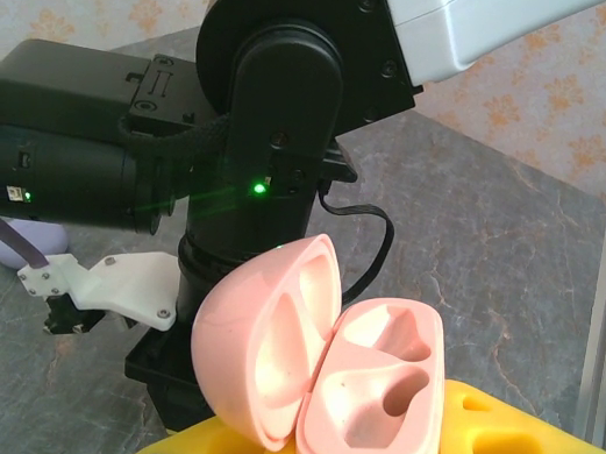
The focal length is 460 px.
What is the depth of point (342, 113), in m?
0.16
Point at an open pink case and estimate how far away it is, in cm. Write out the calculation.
Location: (375, 399)
Opposite edges: (197, 376), (443, 376)
Size in the image = 443 − 197 = 246 px
Physical size ≈ 3.8 cm
Distance = focal length × physical size / size in the image = 460 × 3.8 / 246 = 7.1 cm
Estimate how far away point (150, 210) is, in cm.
18.2
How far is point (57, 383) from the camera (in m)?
0.30
